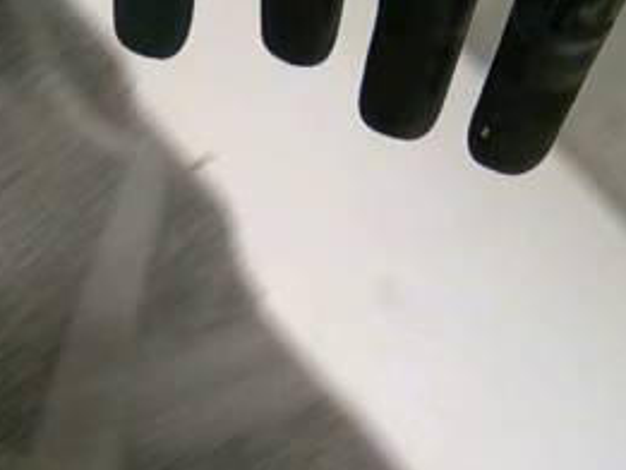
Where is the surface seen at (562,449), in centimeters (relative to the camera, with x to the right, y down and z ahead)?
(12.1, 10.7, 48.7)

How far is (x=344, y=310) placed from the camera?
45.7 cm

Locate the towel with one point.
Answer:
(65,456)

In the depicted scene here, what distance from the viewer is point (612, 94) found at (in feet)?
2.276

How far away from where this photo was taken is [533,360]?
1.703 ft

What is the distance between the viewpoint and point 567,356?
54.0cm

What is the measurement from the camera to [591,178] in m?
0.702

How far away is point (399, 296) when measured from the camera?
19.09 inches

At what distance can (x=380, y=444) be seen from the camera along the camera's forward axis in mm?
419

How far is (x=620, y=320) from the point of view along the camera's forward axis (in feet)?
1.956
